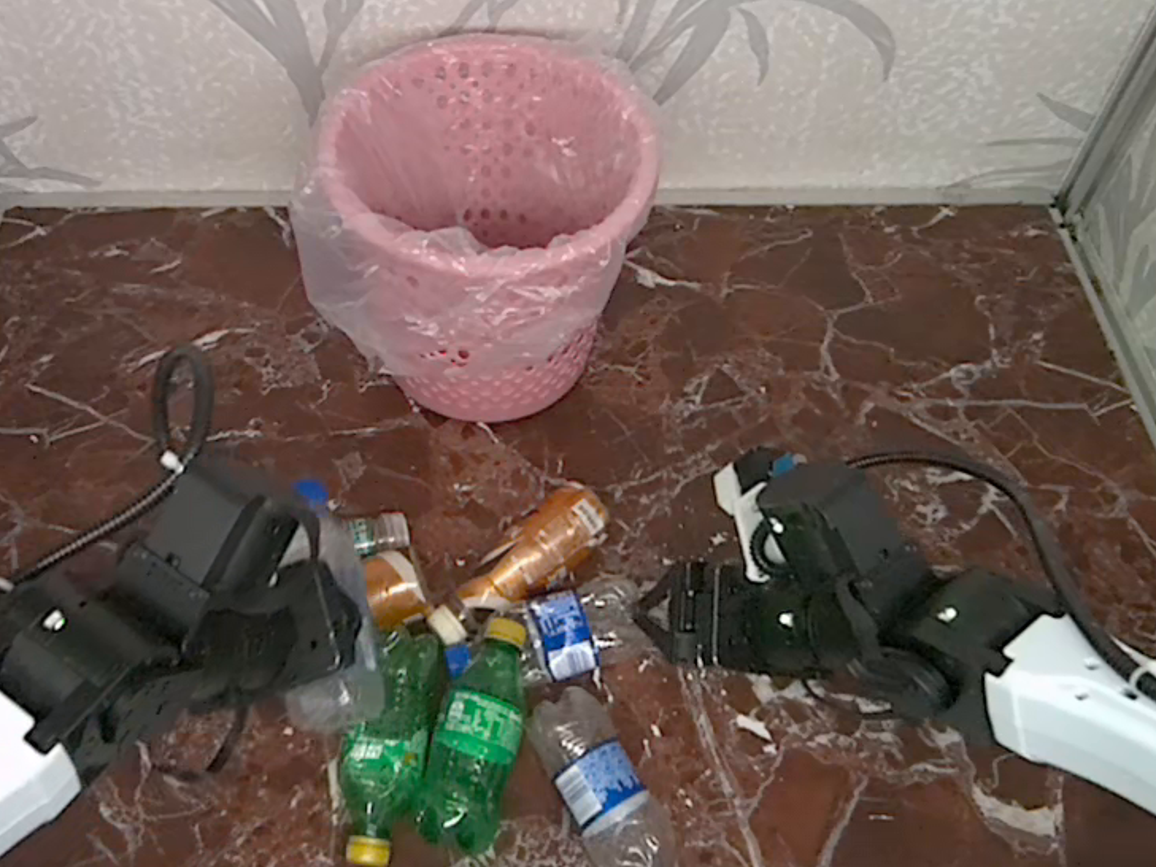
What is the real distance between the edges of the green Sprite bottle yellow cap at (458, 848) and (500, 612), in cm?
16.6
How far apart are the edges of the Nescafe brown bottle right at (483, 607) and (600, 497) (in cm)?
12.6
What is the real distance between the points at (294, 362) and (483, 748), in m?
0.425
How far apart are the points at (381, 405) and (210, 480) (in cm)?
50.8
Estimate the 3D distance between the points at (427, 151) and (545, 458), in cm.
29.1
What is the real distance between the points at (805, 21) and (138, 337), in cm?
71.4
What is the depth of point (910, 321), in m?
1.151
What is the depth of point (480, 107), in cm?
105.6
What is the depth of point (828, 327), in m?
1.142
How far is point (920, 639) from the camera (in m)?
0.602
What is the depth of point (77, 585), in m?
0.541
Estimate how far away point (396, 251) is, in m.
0.853
